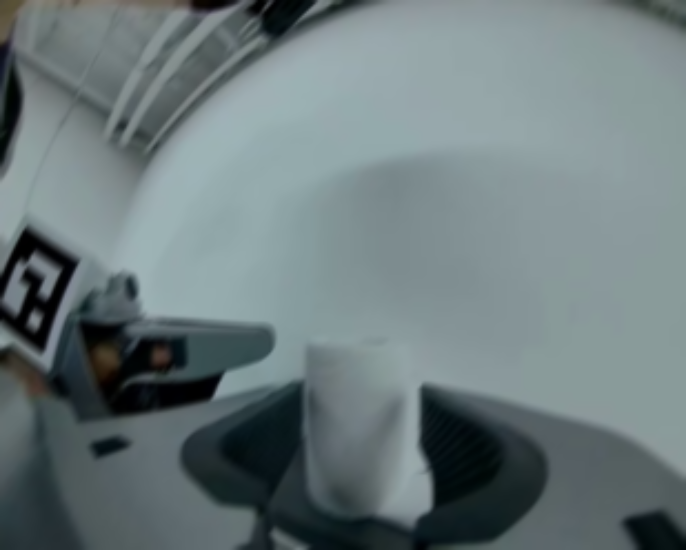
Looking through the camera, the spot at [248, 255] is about 0.349 m away.
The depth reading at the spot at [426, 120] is 0.255 m.
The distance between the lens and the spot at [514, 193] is 0.183 m.
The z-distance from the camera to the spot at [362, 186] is 0.273 m.
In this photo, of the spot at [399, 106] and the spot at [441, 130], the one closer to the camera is the spot at [441, 130].
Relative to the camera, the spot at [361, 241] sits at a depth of 0.254 m.
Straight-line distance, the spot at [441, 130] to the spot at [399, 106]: 0.097 m.
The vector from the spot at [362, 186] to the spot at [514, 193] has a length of 0.187 m.
